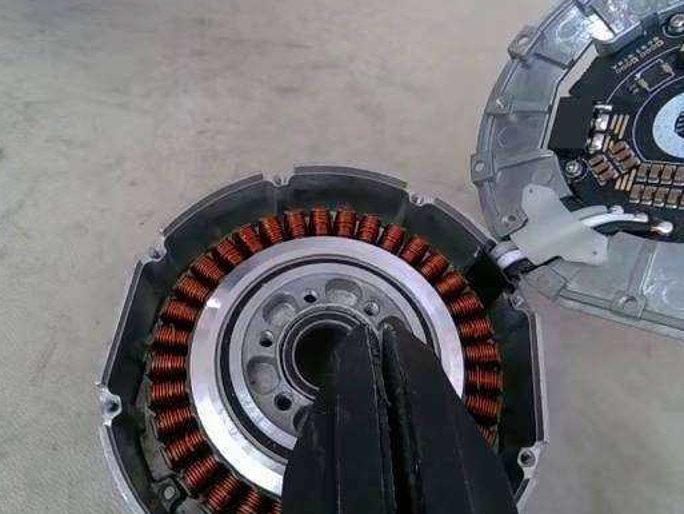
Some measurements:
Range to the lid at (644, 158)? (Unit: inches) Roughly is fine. 4 in.
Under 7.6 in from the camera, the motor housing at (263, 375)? Yes.
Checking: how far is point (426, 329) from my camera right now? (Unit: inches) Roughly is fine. 4 in.
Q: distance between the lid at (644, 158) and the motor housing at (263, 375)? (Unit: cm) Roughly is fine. 9 cm.
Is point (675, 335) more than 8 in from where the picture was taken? No.
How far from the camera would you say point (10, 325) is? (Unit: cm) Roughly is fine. 13 cm.
